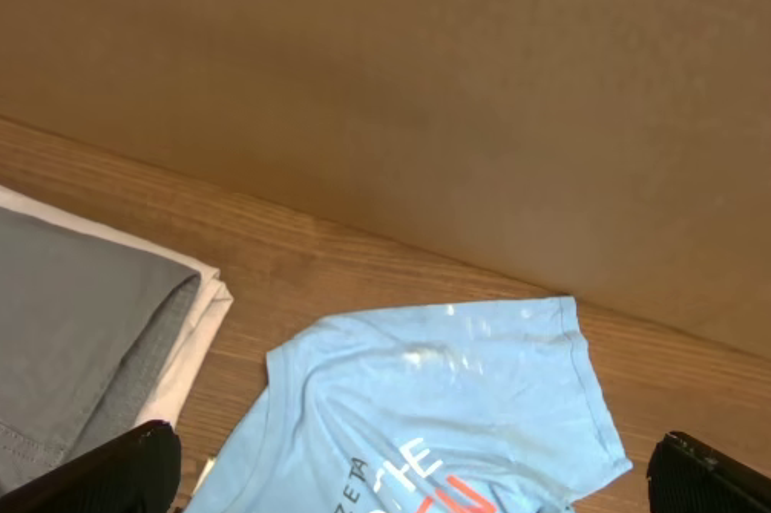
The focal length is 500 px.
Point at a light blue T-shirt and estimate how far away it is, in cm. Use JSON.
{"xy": [425, 438], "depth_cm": 44.2}
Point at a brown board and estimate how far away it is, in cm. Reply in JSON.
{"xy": [636, 149], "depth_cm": 34.5}
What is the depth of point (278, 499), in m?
0.393
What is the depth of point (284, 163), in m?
0.448
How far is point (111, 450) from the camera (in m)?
0.077
